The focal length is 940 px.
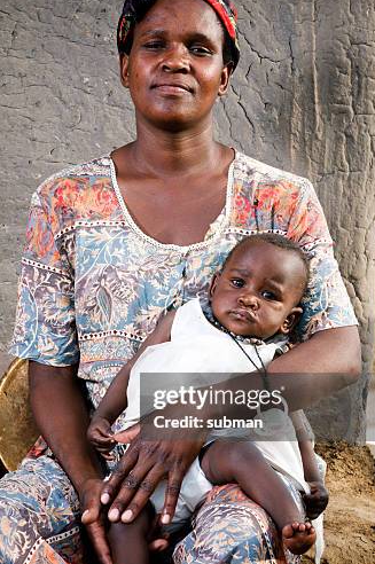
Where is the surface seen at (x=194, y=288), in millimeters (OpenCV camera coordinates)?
(17, 16, 2336)

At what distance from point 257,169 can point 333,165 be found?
1018 millimetres

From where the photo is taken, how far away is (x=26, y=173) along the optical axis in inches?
136

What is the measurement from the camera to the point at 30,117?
3.44m

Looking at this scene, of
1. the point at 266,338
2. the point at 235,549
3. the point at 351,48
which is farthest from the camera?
the point at 351,48

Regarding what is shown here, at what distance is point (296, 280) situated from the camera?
214 cm

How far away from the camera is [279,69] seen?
3.41m

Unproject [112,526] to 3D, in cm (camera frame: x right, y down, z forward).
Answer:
(-16, 52, 199)

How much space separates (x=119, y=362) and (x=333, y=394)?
1.46m

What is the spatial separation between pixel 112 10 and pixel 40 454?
1734mm

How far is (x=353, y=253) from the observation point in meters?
3.45

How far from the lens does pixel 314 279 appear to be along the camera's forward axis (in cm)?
228

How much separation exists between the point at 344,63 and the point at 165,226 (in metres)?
1.34

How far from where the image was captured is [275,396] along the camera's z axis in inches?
82.4

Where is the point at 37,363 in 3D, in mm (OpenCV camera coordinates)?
(-383, 209, 2394)

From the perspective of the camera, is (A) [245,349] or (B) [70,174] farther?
(B) [70,174]

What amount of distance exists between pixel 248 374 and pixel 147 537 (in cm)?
41

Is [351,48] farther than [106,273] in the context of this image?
Yes

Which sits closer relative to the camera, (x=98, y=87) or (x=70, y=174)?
(x=70, y=174)

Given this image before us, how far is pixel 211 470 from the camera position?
201 centimetres

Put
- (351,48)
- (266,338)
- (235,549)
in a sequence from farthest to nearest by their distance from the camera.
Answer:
(351,48) → (266,338) → (235,549)

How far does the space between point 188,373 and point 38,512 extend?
455 millimetres

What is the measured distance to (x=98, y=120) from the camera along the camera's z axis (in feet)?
11.3
